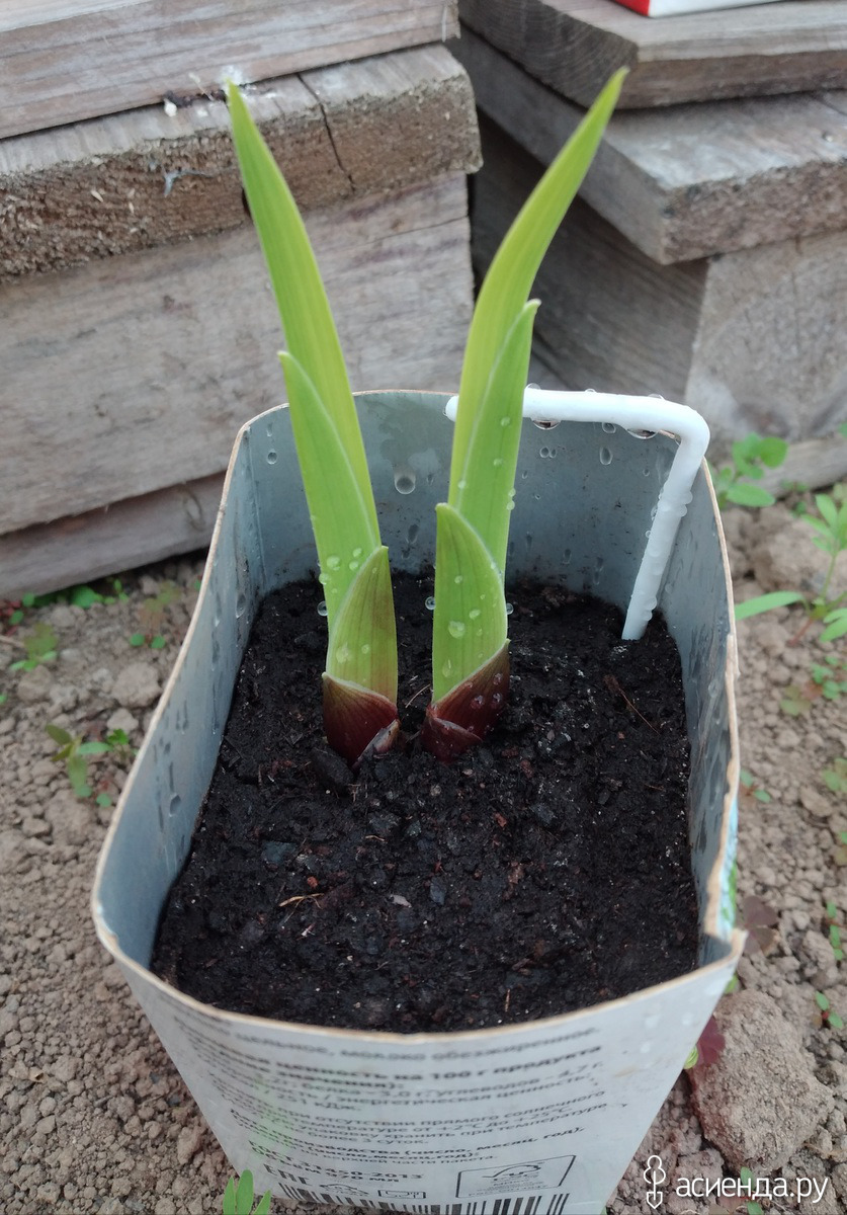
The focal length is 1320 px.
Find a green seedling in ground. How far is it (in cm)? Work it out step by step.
Pixel: (470, 466)
Opposite edges: (237, 91), (388, 747)
Size in the image = sqrt((388 - 237)**2 + (747 - 91)**2) = 673 px
Physical size ~ 10.1 cm
Depth = focal length * physical size / size in the image = 1320 * 10.1 / 673 = 19.8 cm
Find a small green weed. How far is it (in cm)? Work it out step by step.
Pixel: (84, 754)
Opposite edges: (47, 731), (128, 760)
Size in the image = sqrt((128 - 47)**2 + (760 - 731)**2) = 86 px
Physical size ~ 2.0 cm
Depth = focal length * physical size / size in the image = 1320 * 2.0 / 86 = 30.7 cm
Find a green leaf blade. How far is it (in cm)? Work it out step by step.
Pixel: (297, 277)
Opposite edges: (231, 84), (372, 521)
Size in the image = sqrt((372 - 231)**2 + (521 - 84)**2) = 459 px
Physical size ~ 6.2 cm
Depth = focal length * physical size / size in the image = 1320 * 6.2 / 459 = 17.8 cm
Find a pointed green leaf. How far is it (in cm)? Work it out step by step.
Pixel: (523, 263)
Opposite edges: (450, 500), (621, 71)
Size in the image = sqrt((621 - 450)**2 + (500 - 71)**2) = 462 px
Physical size ~ 6.1 cm
Depth = focal length * physical size / size in the image = 1320 * 6.1 / 462 = 17.4 cm
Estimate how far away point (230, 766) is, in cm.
24.0
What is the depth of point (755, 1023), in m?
0.266
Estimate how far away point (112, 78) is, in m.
0.277
